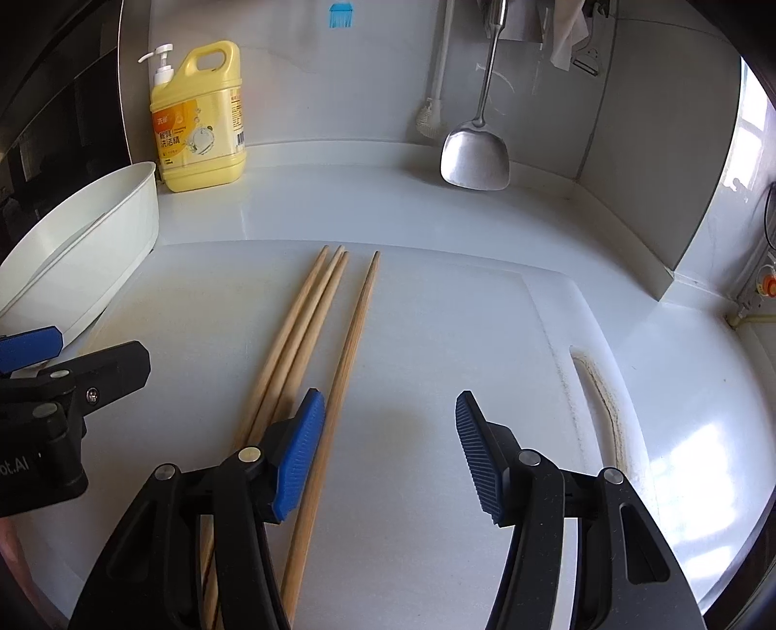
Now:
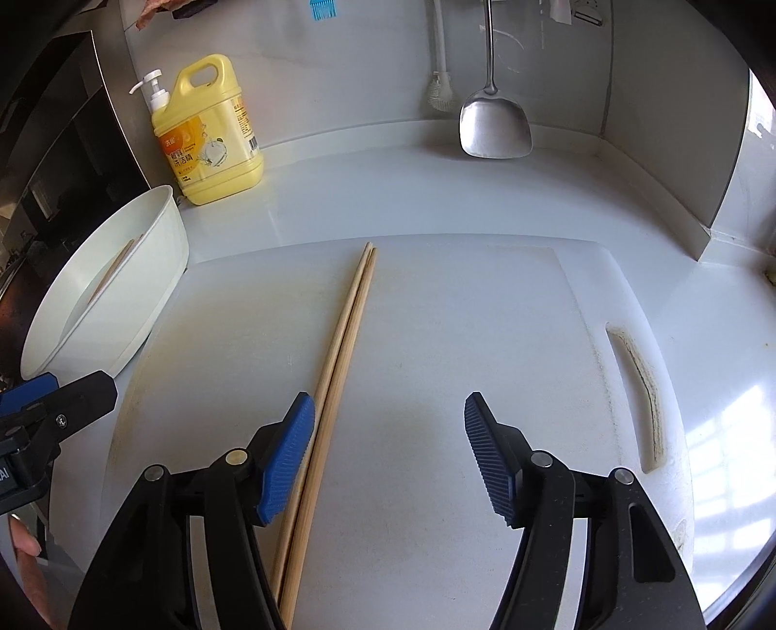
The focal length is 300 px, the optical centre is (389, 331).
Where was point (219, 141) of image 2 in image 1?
[209, 129]
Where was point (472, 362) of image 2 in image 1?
[437, 370]
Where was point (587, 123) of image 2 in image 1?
[564, 167]
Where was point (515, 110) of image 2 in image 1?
[499, 145]
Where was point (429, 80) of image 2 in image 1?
[421, 106]
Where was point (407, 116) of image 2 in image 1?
[393, 137]
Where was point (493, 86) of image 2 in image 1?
[482, 119]
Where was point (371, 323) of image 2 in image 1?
[336, 322]
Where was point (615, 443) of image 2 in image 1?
[581, 457]
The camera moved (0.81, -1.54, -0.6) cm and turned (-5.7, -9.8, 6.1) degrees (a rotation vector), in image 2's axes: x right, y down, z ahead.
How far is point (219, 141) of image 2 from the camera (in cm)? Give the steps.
Same point in image 1: (209, 129)
Lens distortion: too large to triangulate
Depth ≈ 28.7 cm
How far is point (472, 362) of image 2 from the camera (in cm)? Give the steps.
Same point in image 1: (437, 370)
Lens distortion: small
Without the rotation = (437, 370) rotated by (5.7, 9.8, -6.1) degrees = (494, 333)
Parallax in y = 333 - 362 = -29 px
Pixels from centre = 333 - 331 = 2 px
Depth = (focal length × move down - pixels from centre × move ahead) / parallax = (300 × (-1.54) - 2 × (-0.6)) / (-29) = (-462 - (-1.2)) / (-29) = -460.8 / (-29) = 15.9 cm
